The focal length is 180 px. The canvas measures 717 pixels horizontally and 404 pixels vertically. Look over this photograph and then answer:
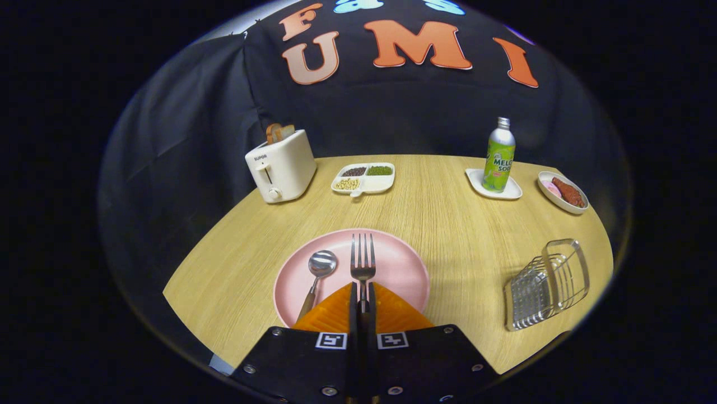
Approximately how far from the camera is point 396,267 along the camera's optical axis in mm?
244

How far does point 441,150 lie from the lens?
2.122 ft

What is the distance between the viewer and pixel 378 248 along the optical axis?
27.9cm

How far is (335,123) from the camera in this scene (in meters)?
0.71

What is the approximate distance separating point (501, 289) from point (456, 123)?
63.8 cm

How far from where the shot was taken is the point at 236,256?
30.9 cm

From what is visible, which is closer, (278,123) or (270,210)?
(270,210)

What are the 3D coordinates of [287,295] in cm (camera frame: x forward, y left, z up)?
(21.4, 10.6, -13.8)

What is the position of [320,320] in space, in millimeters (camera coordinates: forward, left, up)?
(85, 24, -73)

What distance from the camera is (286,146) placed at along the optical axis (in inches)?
15.11

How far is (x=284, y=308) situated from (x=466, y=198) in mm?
417

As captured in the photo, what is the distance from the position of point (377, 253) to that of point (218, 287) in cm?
31.8

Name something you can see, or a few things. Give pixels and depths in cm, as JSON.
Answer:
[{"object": "plate", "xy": [403, 264], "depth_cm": 24.4}, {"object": "table", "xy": [448, 219], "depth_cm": 32.2}]

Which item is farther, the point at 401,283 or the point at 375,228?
the point at 375,228

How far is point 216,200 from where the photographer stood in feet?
2.48

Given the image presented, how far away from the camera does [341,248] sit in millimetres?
290

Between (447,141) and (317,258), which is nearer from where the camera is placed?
(317,258)

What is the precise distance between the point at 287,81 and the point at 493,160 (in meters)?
0.90
